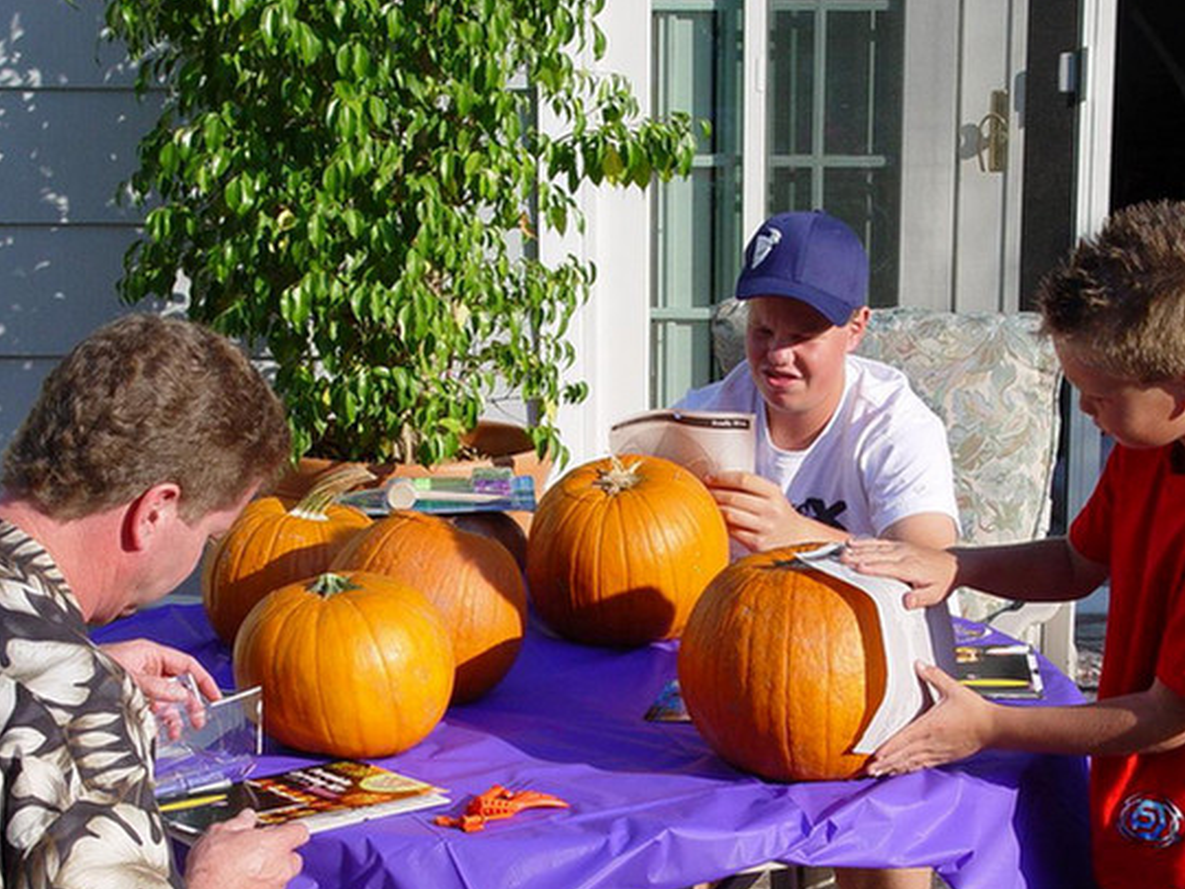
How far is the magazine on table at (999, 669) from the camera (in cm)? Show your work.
Edge pixels: (956, 675), (1040, 673)
Actual span ≈ 12.1 cm
Span in pixels = √((1040 − 956)² + (675 − 673)²) = 84 px
Focal length ≈ 1630 px
Depth = focal length × actual span / span in pixels = 1630 × 12.1 / 84 = 234.8 cm
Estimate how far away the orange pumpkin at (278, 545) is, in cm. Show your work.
Edge pixels: (204, 608), (372, 473)
Actual span ≈ 33.0 cm
Span in pixels = √((372 − 204)² + (608 − 473)²) = 216 px
Depth = focal length × actual span / span in pixels = 1630 × 33.0 / 216 = 249.0 cm
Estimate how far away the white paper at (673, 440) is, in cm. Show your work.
Edge pixels: (608, 442), (755, 448)
Actual span ≈ 23.6 cm
Span in pixels = √((755 − 608)² + (448 − 442)²) = 147 px
Depth = focal length × actual span / span in pixels = 1630 × 23.6 / 147 = 261.7 cm
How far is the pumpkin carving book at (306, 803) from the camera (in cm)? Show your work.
Edge pixels: (175, 835), (425, 781)
Actual span ≈ 29.1 cm
Span in pixels = √((425 − 175)² + (835 − 781)²) = 256 px
Depth = focal length × actual span / span in pixels = 1630 × 29.1 / 256 = 185.3 cm
